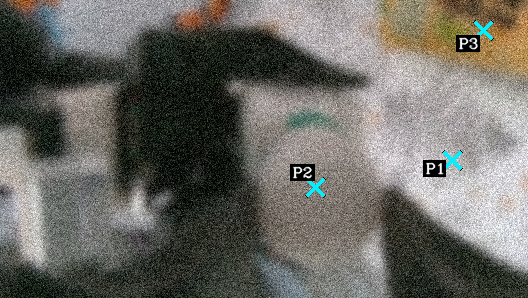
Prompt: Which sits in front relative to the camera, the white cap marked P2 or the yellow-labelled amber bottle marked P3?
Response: the white cap

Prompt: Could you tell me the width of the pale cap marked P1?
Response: approximately 36 millimeters

